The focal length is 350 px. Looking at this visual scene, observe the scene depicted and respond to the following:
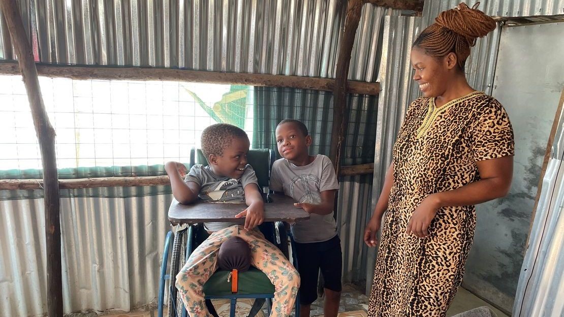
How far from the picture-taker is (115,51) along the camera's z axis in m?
2.43

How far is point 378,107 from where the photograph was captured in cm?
304

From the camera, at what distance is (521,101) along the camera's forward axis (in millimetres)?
2742

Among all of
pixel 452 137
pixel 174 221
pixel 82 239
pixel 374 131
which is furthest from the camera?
pixel 374 131

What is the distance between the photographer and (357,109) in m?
3.11

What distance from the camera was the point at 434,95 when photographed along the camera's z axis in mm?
1452

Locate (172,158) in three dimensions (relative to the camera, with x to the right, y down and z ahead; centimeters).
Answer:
(-86, 0, 278)

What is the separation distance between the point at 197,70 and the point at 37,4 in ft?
3.44

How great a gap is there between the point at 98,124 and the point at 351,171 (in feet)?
6.77

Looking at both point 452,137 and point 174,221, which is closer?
point 452,137

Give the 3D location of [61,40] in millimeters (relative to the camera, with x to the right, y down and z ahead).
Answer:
(-1446, -776, 2324)

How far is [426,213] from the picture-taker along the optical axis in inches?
54.6

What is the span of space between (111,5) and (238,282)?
6.49ft

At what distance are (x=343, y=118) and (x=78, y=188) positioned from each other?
207cm

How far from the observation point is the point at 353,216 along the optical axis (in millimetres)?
3314

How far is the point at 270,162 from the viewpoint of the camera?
2.37 meters

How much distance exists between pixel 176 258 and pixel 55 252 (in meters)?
1.12

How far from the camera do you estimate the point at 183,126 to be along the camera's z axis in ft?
9.01

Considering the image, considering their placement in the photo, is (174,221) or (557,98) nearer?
(174,221)

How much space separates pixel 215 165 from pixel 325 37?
148 centimetres

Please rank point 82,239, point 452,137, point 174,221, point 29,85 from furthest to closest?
point 82,239
point 29,85
point 174,221
point 452,137

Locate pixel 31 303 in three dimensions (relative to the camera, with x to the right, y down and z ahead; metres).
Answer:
(-1.88, 1.09, 2.65)

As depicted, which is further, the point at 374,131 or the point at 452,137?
the point at 374,131
